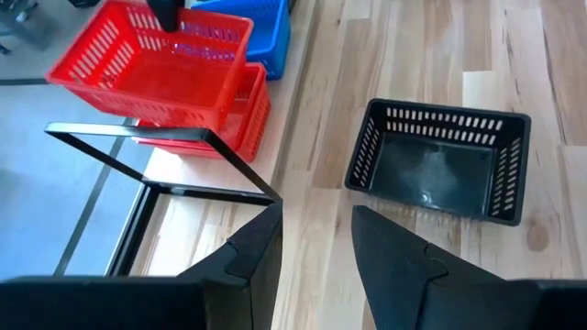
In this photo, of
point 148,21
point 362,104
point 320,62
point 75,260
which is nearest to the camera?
point 148,21

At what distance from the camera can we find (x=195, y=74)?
33.4 centimetres

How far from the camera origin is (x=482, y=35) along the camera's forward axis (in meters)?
0.400

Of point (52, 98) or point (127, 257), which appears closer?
point (127, 257)

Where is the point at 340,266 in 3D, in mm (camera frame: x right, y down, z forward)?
(51, 112, 336)

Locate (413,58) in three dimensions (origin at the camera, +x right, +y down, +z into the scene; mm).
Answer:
(167, -156, 420)

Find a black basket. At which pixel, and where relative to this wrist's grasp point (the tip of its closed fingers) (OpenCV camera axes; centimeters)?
[440,160], offset (16.0, -2.7, 23.8)

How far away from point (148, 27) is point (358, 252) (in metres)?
0.347

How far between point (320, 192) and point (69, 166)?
7.576 ft

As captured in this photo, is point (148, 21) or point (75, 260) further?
point (75, 260)

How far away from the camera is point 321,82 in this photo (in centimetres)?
45.2

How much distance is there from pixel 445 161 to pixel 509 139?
6.6cm

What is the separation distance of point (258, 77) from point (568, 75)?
361 mm

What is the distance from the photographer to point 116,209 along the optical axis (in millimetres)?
1734

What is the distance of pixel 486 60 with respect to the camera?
0.384 m

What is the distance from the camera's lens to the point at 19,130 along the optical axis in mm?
2425

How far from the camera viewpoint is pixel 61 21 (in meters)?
2.751

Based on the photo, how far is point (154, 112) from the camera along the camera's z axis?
0.277 m
